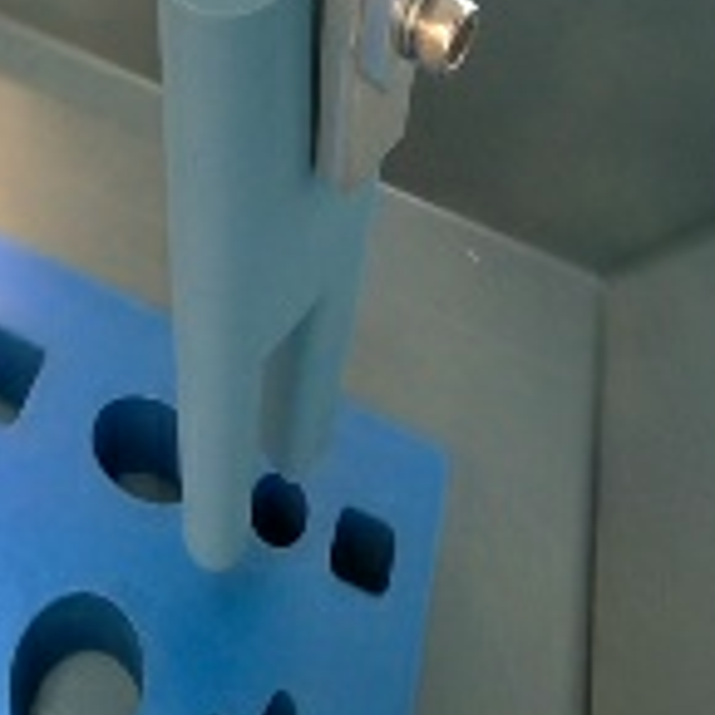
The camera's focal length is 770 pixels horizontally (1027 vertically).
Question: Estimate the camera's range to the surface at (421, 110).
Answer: 42.0 centimeters.

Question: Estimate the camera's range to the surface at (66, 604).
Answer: 26.6 centimeters.

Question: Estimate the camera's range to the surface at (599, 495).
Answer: 38.2 centimeters.

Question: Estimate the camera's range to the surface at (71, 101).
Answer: 41.8 centimeters.

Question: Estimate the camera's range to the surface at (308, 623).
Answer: 27.8 centimeters.

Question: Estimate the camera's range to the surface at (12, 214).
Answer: 37.7 centimeters.

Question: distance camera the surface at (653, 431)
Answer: 38.1 centimeters.

